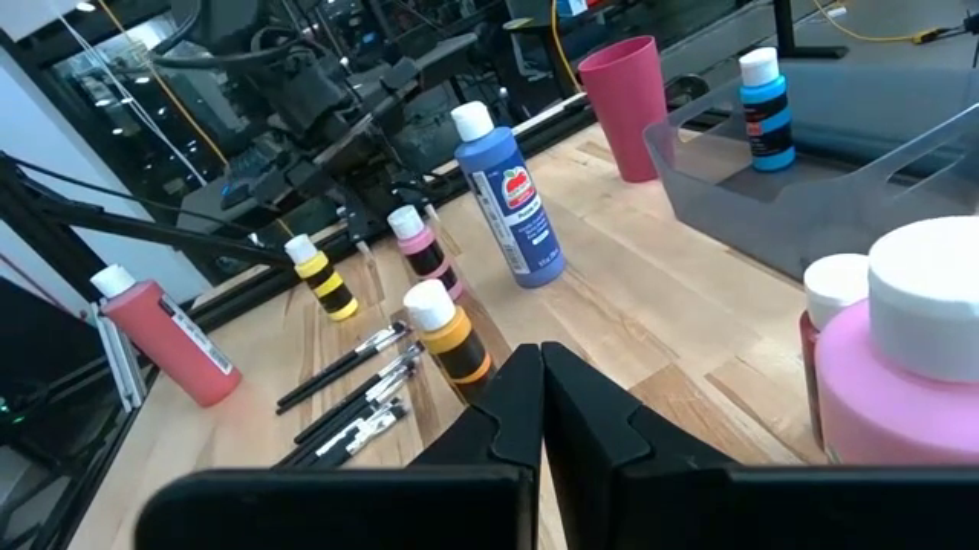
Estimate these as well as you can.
The red bottle at (141,307) has a width of 5.2 cm.
Measured end to end, the blue bottle at (487,153) is approximately 16.5 cm.
The true width of the blue bottle at (487,153) is 4.7 cm.
From one end to the other, the red bottle at (141,307) is roughly 16.5 cm.
